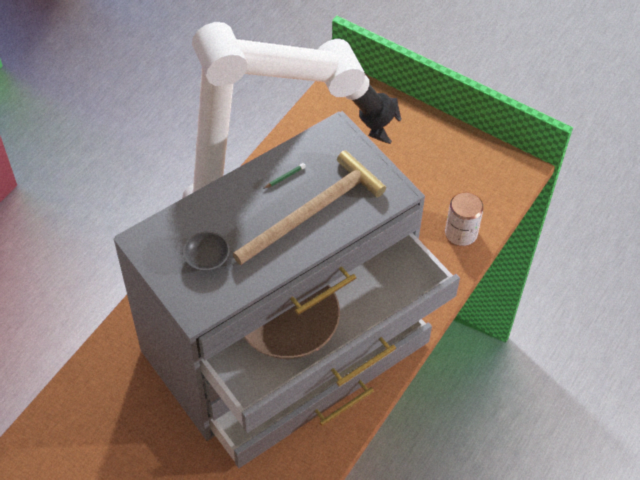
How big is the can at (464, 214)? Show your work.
Physical size ≈ 12.0 cm
Edge pixels: (458, 244), (469, 193)
Size in the image = √((469 − 458)² + (244 − 193)²) = 52 px
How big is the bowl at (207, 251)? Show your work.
Physical size ≈ 8.2 cm
Edge pixels: (183, 251), (229, 251)
Size in the image = 229 − 183 = 46 px
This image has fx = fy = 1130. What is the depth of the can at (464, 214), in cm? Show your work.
Distance from the camera = focal length × physical size / size in the image = 1130 × 12.0 / 52 = 260.8 cm
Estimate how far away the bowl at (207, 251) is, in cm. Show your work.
Distance from the camera = focal length × physical size / size in the image = 1130 × 8.2 / 46 = 201.4 cm
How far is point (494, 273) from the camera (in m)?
3.15
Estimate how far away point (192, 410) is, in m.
2.24
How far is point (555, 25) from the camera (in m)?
4.13
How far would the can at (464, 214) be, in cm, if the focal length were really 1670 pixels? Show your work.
Distance from the camera = focal length × physical size / size in the image = 1670 × 12.0 / 52 = 385.4 cm
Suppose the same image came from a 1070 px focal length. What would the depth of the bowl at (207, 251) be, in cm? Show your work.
Distance from the camera = focal length × physical size / size in the image = 1070 × 8.2 / 46 = 190.7 cm
